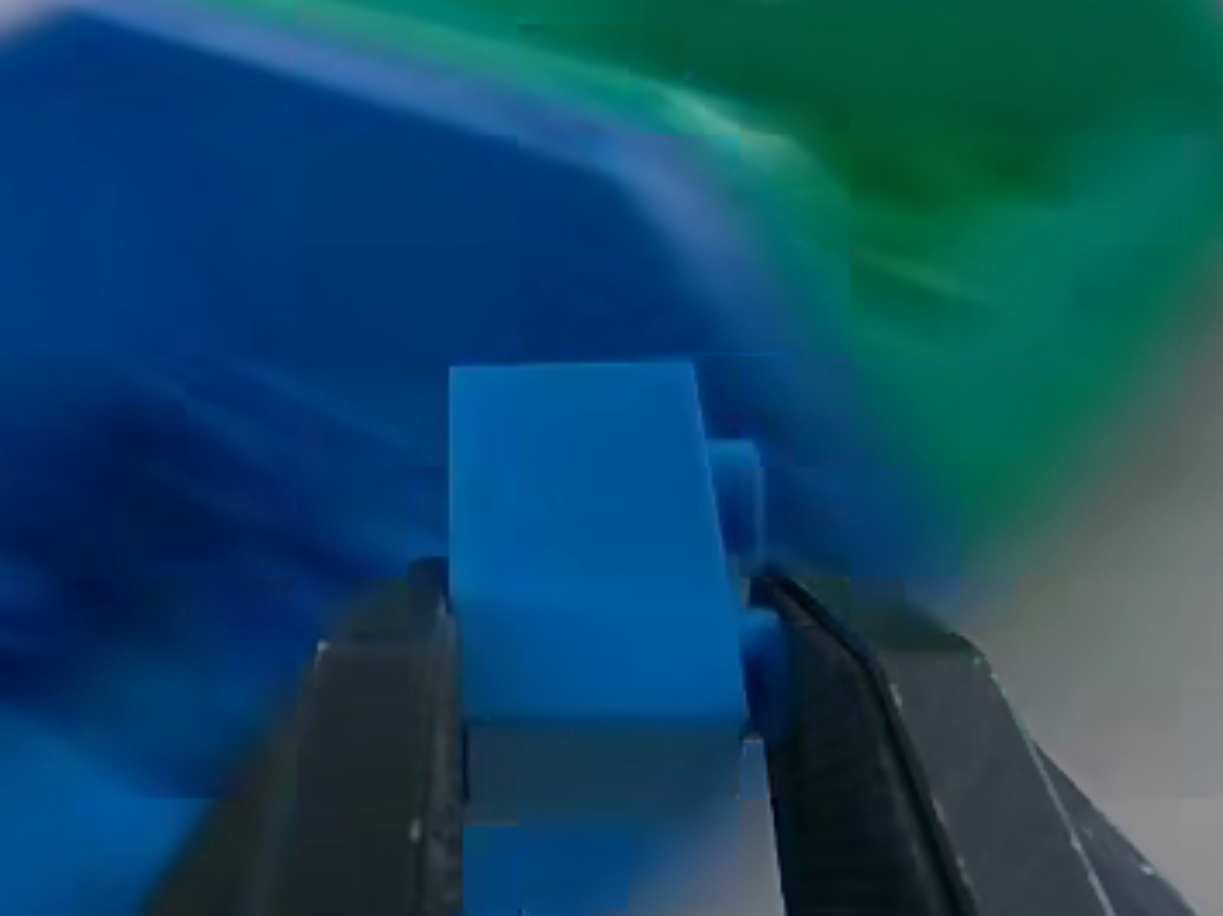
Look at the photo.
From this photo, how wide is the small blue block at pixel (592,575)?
roughly 2 centimeters
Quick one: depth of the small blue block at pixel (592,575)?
Somewhere near 9 centimeters.
